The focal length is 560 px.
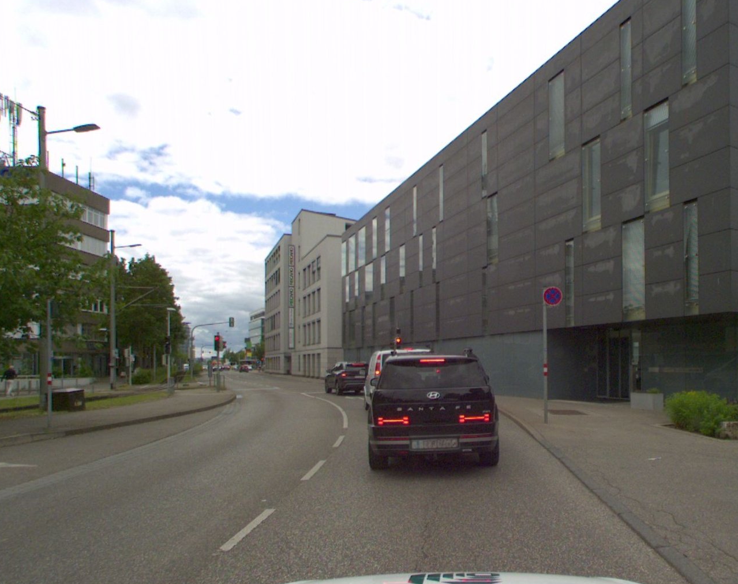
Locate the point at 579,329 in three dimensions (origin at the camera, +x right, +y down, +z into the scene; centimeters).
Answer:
(863, 148, 2183)

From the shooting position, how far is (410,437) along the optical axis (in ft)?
23.6

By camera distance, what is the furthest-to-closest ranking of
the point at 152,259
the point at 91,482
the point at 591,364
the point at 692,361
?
1. the point at 152,259
2. the point at 591,364
3. the point at 692,361
4. the point at 91,482

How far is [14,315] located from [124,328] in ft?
161

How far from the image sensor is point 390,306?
129ft

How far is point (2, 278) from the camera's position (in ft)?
44.4

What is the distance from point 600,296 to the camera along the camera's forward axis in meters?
18.3

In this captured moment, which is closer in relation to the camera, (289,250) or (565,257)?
(565,257)

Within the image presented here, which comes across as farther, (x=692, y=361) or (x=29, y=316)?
(x=692, y=361)

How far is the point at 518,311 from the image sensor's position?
23.1m

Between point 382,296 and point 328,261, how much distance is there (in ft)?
60.2

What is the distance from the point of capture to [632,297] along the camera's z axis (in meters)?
17.0

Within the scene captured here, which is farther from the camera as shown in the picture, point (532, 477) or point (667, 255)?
point (667, 255)

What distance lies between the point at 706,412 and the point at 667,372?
9.55 meters

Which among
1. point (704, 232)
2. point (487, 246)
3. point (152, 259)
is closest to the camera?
point (704, 232)

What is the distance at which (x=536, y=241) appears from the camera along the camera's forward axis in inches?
879

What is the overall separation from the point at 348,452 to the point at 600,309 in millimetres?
12084

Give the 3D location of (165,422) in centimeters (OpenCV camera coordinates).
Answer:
(-576, 377, 1687)

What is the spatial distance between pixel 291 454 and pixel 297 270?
66336 millimetres

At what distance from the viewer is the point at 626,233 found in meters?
17.5

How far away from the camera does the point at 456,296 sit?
29280 mm

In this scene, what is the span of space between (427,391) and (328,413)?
435 inches

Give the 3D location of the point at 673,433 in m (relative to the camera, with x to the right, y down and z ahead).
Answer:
(6.01, 2.70, 10.03)
